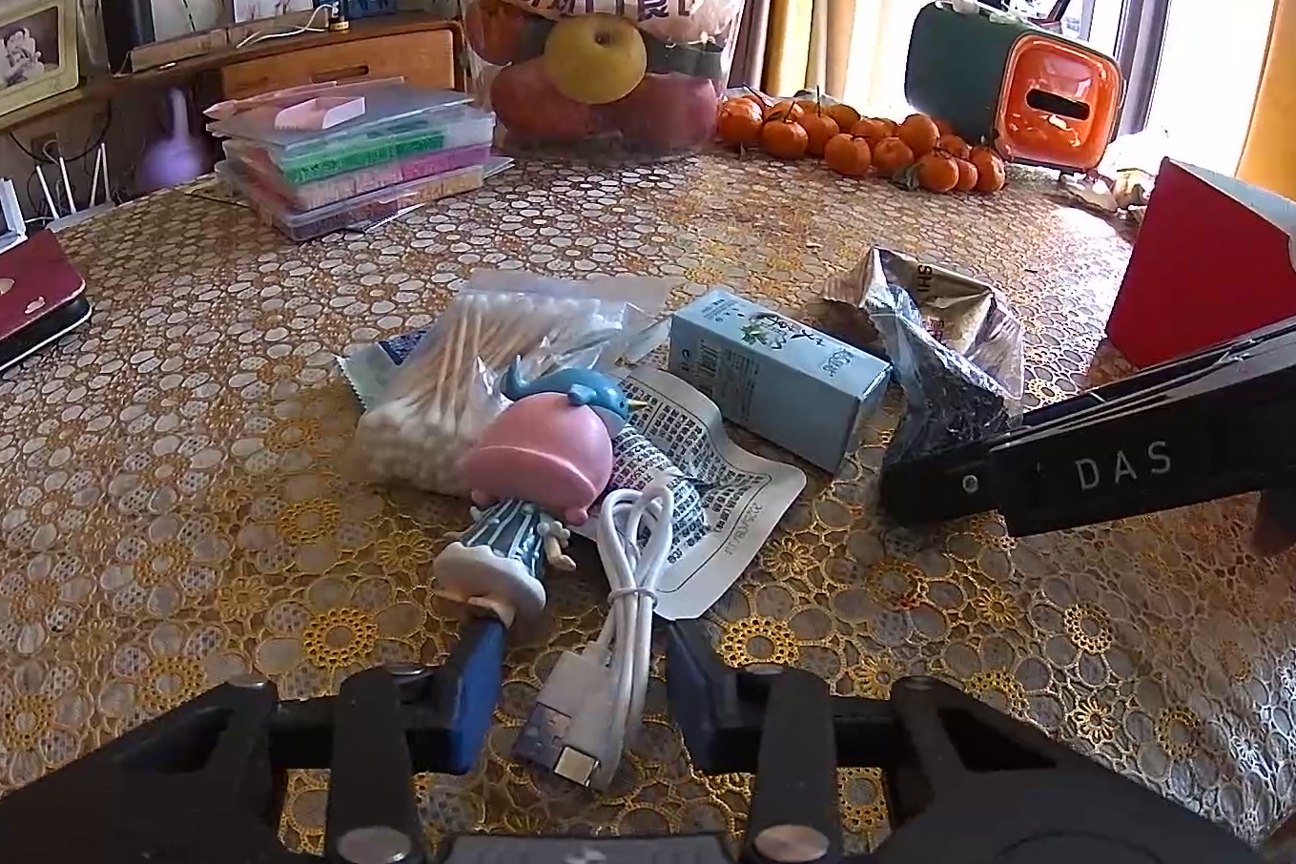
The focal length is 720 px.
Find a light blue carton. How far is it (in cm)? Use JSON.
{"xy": [789, 382], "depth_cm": 21.4}
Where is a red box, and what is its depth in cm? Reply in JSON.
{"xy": [1181, 287], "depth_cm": 25.2}
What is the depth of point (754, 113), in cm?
49.5
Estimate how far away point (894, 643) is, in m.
0.174
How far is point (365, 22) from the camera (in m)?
1.379
